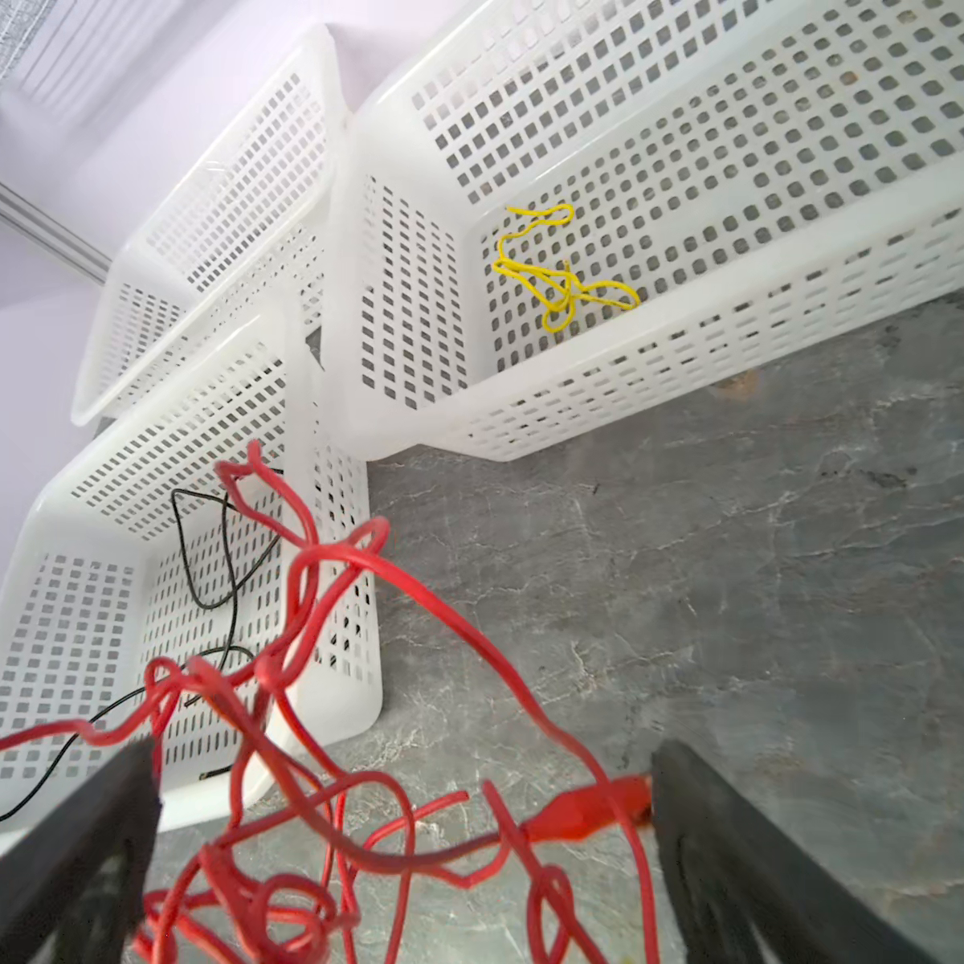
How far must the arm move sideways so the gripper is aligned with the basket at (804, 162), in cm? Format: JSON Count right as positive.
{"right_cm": 19.6}
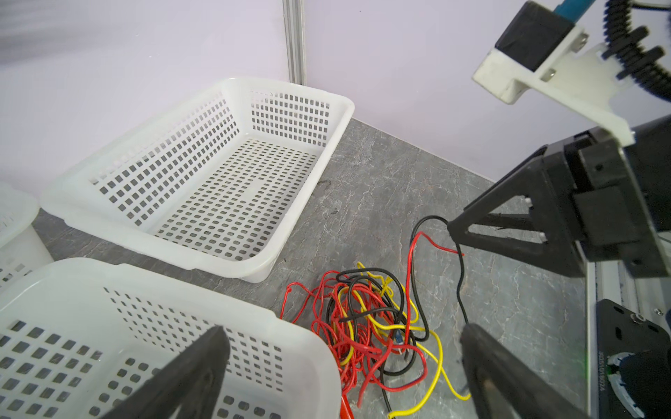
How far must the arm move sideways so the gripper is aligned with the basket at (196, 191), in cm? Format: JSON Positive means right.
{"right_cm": -23.3}
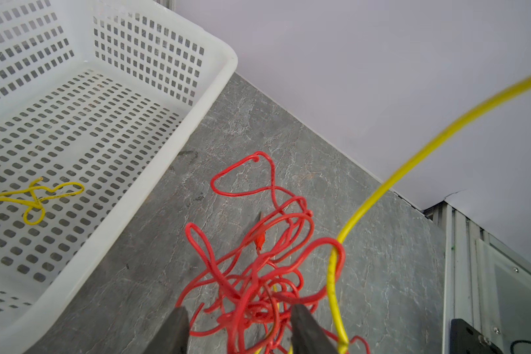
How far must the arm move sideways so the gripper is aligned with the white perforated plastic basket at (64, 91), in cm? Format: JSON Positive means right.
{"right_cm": -23.2}
